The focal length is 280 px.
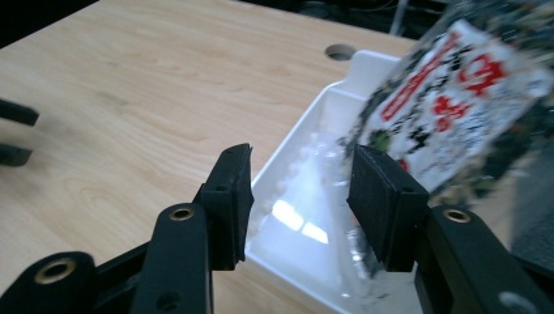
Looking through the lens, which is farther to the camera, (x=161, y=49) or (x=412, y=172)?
(x=161, y=49)

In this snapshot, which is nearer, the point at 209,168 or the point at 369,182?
the point at 369,182

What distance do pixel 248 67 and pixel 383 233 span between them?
1.290 ft

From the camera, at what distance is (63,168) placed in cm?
32.9

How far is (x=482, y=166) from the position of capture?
14.3 cm

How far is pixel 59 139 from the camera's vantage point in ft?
1.176

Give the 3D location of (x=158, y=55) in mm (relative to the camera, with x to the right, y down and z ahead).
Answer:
(-192, -168, 464)

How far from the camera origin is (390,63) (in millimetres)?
279

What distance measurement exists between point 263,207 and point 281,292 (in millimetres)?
75

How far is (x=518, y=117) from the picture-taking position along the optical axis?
134 mm

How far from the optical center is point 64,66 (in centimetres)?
45.9

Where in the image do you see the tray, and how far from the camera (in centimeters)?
(307,123), 29.7 centimeters

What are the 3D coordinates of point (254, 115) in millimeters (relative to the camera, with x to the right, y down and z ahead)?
(-28, -54, 368)

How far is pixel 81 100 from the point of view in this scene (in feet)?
1.328

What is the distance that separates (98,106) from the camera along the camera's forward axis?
1.291ft

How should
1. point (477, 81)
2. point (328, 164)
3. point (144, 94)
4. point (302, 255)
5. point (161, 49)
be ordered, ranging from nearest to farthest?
point (477, 81)
point (302, 255)
point (328, 164)
point (144, 94)
point (161, 49)

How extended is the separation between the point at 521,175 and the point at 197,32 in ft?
1.671

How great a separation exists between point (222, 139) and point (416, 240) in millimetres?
289
